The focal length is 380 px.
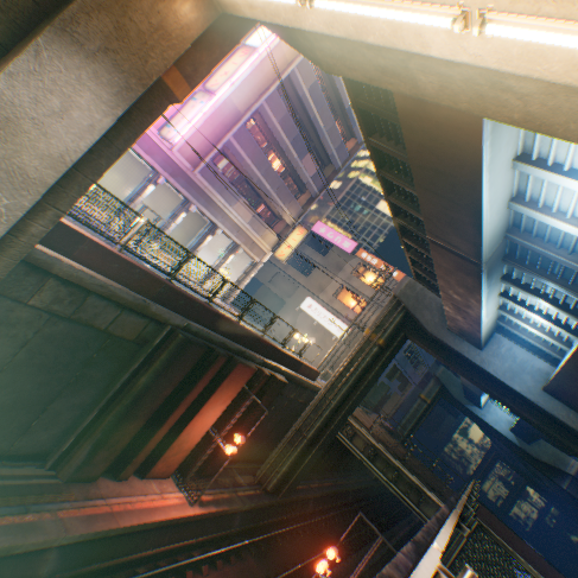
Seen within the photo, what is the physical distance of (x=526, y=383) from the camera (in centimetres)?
1866

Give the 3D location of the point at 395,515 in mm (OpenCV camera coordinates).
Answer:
(11912, 24748, 42363)

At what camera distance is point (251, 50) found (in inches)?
798

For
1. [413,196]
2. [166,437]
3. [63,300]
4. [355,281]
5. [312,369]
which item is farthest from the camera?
[355,281]

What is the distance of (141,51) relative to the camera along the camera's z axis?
6.50m

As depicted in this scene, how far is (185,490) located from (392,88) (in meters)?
18.0

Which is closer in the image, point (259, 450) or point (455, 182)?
point (455, 182)

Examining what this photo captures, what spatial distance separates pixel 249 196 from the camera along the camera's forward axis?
29417mm

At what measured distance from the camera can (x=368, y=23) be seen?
4.61m

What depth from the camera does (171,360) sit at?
546 inches

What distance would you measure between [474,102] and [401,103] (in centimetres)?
282

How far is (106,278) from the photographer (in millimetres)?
11612

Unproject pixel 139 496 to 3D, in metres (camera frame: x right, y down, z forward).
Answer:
(-5.54, 7.76, 15.37)

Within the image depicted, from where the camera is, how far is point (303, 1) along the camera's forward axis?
499 cm

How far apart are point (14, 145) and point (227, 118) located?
1871cm

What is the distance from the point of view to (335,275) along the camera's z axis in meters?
39.9

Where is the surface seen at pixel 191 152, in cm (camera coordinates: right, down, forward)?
(-569, -817, 2271)

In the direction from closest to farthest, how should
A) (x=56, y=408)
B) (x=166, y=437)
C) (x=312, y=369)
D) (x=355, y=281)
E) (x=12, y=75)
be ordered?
(x=12, y=75), (x=56, y=408), (x=166, y=437), (x=312, y=369), (x=355, y=281)

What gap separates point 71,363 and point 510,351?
19763 mm

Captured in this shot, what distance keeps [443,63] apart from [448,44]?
120 cm

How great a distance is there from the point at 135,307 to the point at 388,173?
10244 millimetres

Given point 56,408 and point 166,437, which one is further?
point 166,437

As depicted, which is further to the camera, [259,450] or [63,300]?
[259,450]
